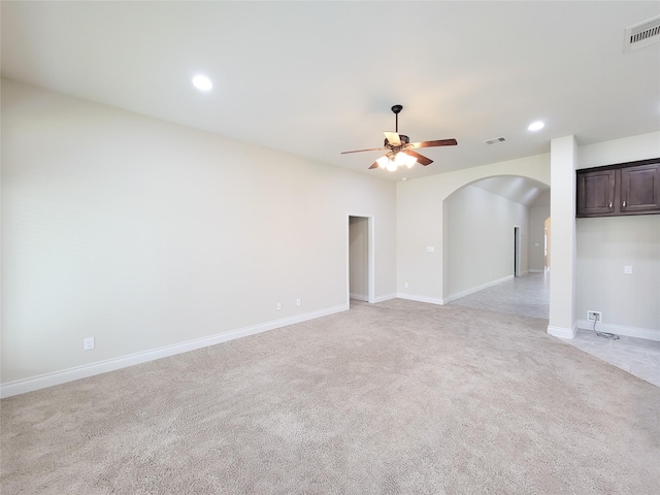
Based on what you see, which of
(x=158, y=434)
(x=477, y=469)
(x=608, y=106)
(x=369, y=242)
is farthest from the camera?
(x=369, y=242)

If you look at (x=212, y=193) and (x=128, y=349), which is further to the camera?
(x=212, y=193)

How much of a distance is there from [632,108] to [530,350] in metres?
3.10

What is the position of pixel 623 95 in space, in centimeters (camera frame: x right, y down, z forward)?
(308, -160, 293)

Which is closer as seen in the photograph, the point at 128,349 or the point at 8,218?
the point at 8,218

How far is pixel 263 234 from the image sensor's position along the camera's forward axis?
14.5 ft

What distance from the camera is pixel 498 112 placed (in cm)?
328

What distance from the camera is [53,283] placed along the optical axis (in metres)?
2.79

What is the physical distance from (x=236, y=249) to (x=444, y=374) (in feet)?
10.3

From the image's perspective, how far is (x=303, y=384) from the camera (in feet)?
9.29

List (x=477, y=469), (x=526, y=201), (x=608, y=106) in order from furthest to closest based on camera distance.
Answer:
(x=526, y=201)
(x=608, y=106)
(x=477, y=469)

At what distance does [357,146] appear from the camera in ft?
14.5

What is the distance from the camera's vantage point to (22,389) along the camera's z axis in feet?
8.70

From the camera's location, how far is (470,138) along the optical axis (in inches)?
161

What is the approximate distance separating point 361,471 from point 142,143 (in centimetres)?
391

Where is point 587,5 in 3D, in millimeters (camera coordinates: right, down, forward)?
(1688, -1587, 1830)

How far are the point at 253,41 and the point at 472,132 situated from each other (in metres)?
3.10

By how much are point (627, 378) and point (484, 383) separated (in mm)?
1517

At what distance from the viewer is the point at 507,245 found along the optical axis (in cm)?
1045

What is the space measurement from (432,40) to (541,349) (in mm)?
3870

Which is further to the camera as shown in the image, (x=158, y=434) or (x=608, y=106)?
(x=608, y=106)

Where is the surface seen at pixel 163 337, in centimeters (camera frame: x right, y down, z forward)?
(-208, 113, 348)

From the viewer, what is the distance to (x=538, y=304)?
20.8 feet
